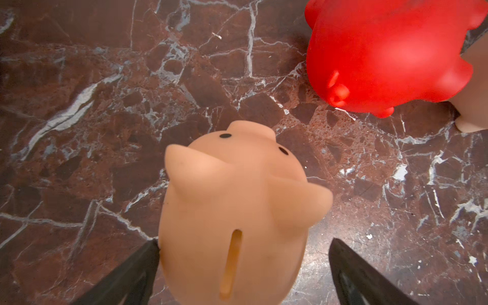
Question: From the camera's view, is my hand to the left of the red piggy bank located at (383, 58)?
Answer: Yes.

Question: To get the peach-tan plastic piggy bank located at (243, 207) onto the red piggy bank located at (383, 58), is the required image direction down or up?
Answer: Up.

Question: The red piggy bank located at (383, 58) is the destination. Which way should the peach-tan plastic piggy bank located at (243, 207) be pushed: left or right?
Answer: Right.

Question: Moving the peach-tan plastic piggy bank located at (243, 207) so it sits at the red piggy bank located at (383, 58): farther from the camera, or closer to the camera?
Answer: Farther.

